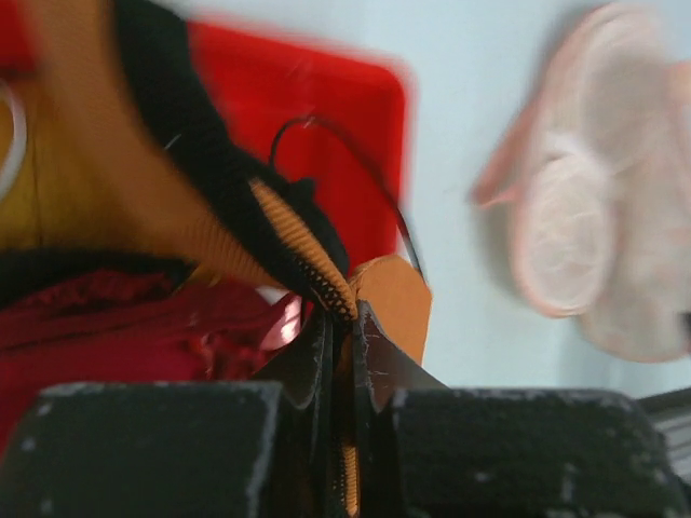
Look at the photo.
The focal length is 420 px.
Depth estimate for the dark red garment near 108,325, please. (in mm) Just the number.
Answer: 198
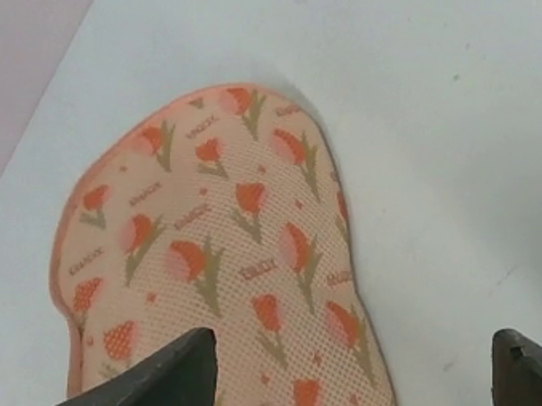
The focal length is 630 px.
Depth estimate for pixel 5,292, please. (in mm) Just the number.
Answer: 718
